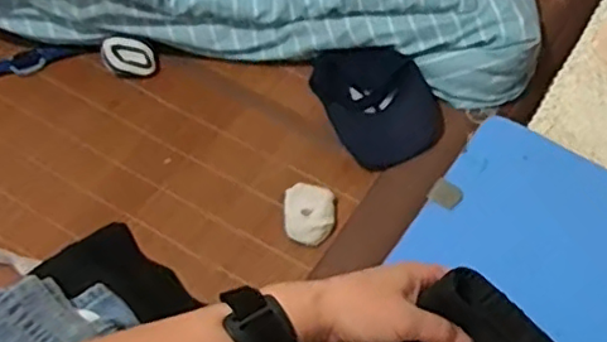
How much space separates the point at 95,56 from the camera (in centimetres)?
133.9

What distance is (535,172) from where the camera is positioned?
701 mm

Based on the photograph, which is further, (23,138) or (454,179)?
(23,138)

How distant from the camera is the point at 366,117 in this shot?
1.17 m

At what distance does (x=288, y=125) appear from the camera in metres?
1.20

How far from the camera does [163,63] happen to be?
1.29 meters

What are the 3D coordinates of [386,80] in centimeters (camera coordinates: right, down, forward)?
(14.0, -14.7, 117.1)

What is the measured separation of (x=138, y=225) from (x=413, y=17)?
0.54m

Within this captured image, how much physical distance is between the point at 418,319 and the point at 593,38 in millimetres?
496

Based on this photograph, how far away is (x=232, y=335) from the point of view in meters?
0.44

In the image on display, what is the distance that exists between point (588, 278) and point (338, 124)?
1.868 ft

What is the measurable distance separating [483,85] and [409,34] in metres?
0.14

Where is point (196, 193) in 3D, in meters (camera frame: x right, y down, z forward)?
(-0.164, 0.039, 1.173)

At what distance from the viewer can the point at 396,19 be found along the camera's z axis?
113.5 centimetres

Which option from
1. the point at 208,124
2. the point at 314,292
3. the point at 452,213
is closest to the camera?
the point at 314,292

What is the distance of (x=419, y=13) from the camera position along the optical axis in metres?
1.12

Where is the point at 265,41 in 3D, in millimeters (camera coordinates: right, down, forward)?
(-56, -214, 1234)

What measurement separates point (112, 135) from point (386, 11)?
19.55 inches

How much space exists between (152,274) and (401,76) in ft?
1.86

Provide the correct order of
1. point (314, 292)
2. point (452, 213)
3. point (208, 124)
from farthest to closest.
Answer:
point (208, 124)
point (452, 213)
point (314, 292)

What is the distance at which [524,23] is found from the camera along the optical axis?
1.11 meters

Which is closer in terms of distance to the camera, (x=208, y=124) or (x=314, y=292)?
(x=314, y=292)
